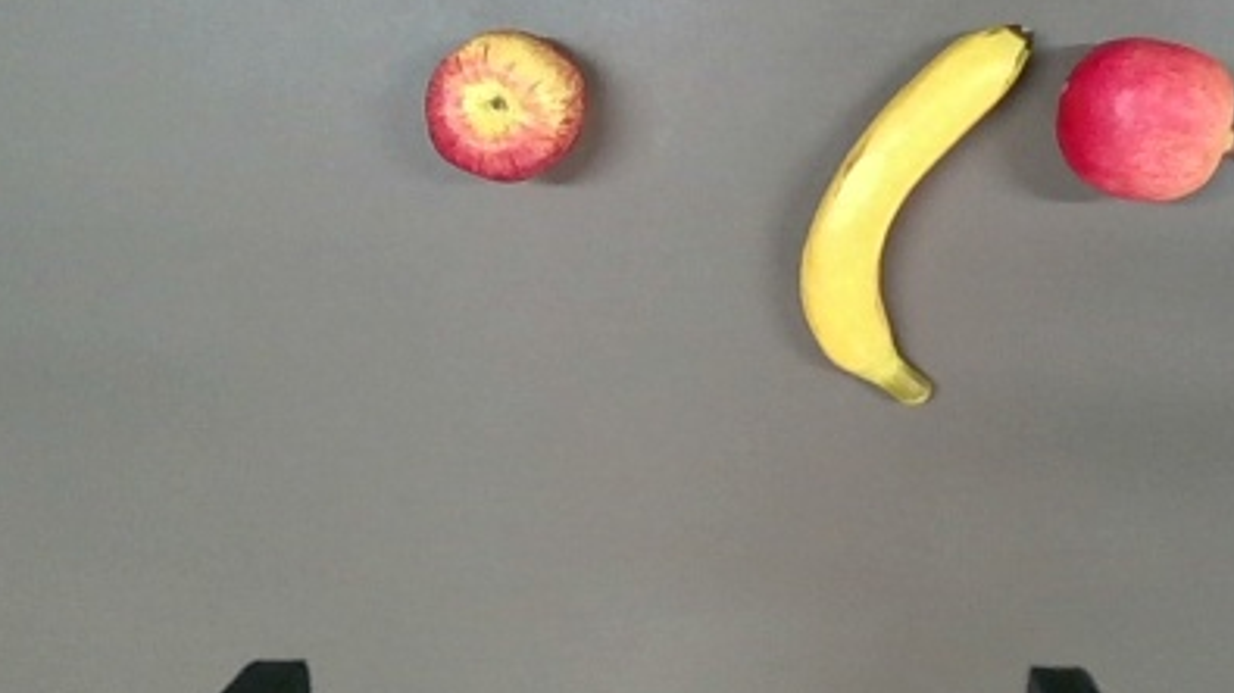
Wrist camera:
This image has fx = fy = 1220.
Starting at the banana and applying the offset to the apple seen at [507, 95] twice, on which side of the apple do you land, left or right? left
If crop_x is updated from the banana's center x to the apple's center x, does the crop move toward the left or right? left
